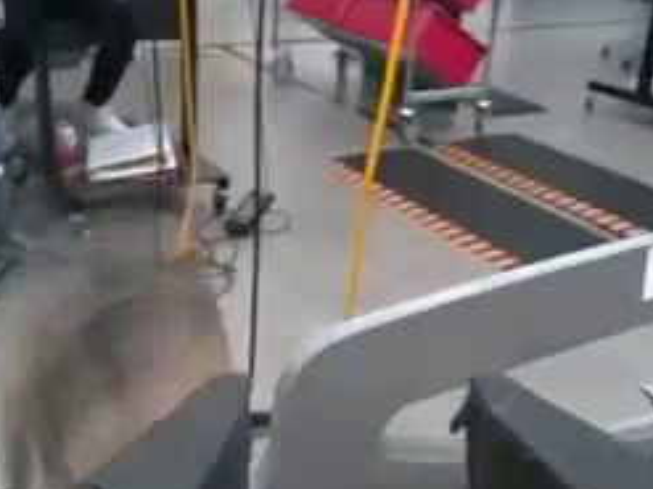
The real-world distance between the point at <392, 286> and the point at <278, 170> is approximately three feet.
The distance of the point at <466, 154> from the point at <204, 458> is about eleven feet.
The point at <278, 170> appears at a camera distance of ten feet.
